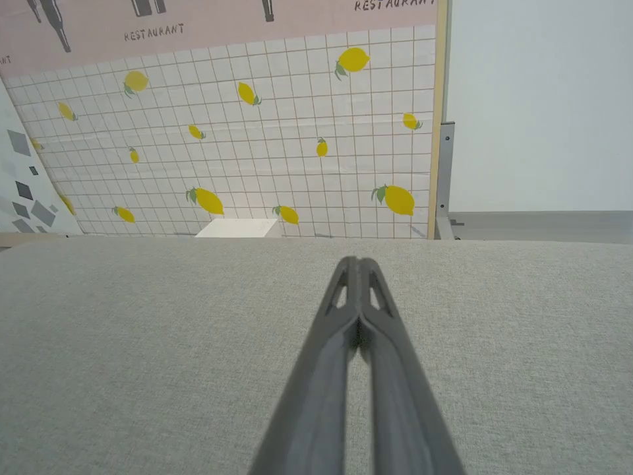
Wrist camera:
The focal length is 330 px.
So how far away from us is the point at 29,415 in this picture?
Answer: It's about 255 mm away.
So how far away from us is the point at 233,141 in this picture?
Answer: It's about 932 mm away.
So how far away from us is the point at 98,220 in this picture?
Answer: It's about 1238 mm away.
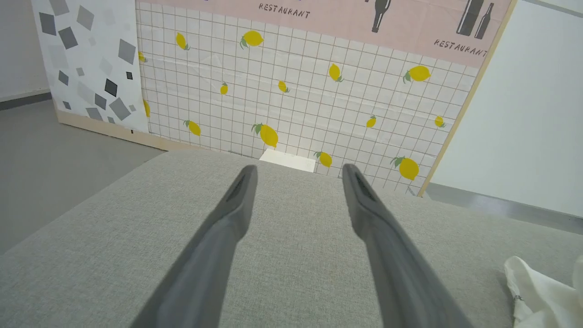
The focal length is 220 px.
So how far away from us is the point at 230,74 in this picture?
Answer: It's about 885 mm away.
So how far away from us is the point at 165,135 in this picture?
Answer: It's about 1068 mm away.
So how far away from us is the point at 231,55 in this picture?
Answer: It's about 852 mm away.
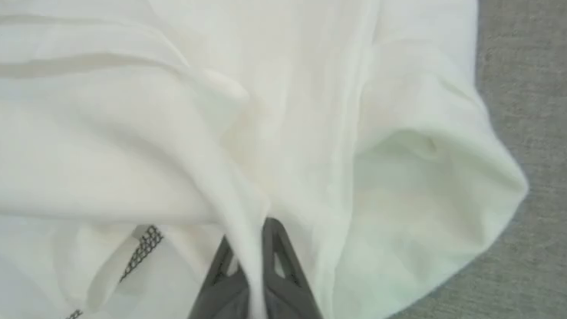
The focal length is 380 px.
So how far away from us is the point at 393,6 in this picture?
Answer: It's about 121 mm away.
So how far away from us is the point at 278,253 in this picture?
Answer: It's about 91 mm away.
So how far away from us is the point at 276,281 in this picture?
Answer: It's about 80 mm away.
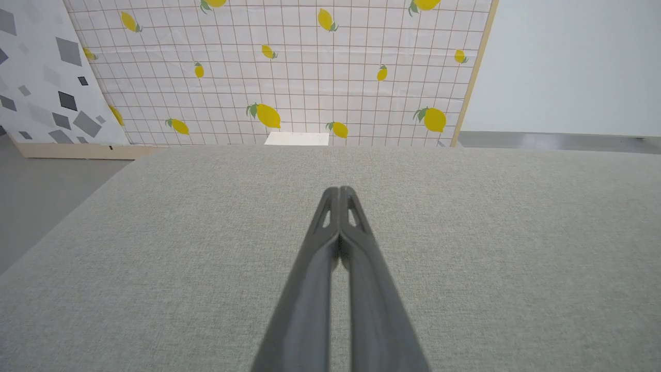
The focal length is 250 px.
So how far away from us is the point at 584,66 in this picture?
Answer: It's about 952 mm away.
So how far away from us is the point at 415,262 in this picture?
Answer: It's about 229 mm away.
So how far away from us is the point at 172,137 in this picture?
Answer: It's about 988 mm away.
